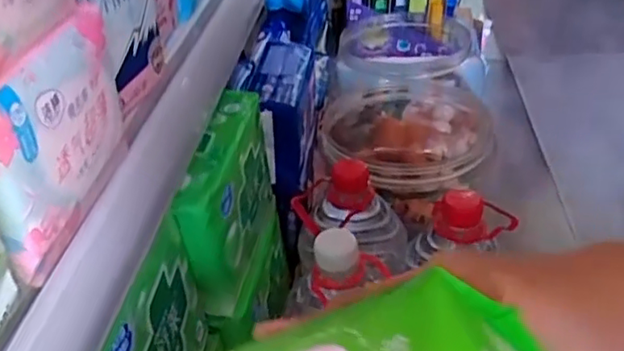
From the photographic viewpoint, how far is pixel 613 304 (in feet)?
0.760

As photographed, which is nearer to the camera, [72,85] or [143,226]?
[72,85]

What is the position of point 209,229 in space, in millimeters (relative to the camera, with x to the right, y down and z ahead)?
(-71, 37, 423)

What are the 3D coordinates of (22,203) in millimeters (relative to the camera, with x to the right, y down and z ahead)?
(-115, 11, 243)

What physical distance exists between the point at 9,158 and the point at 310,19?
69.0cm

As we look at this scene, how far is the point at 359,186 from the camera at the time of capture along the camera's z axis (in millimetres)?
524

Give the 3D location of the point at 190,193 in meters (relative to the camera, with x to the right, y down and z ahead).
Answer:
(-0.083, 0.012, 0.416)

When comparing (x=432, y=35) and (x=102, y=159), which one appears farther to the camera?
(x=432, y=35)

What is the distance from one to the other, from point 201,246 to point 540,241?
0.719 metres

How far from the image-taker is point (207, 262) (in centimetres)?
43.4

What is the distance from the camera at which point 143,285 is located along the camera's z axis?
344 millimetres

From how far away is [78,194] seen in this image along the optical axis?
28.8cm

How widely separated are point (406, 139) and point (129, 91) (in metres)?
0.568

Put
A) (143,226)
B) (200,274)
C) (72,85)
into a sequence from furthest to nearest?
(200,274) → (143,226) → (72,85)

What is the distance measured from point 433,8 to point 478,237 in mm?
582

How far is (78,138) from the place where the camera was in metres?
0.281

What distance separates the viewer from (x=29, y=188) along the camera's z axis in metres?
0.244

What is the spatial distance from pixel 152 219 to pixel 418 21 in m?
0.686

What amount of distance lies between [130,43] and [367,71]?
0.519 meters

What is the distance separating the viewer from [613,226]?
3.295 ft

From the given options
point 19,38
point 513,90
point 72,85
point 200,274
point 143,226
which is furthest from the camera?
point 513,90

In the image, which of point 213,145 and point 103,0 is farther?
point 213,145

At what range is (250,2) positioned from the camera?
32.54 inches
